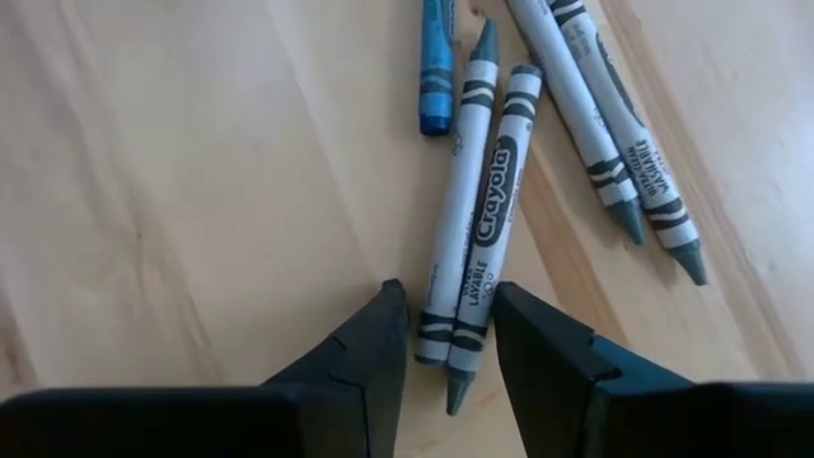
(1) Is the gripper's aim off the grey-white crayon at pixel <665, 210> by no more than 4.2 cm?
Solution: nope
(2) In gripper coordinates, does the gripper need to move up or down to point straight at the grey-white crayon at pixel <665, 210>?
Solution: You'd move up.
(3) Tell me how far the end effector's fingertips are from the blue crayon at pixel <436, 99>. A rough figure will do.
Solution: Distance is 5 cm.
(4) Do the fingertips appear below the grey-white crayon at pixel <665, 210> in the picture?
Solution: Yep.
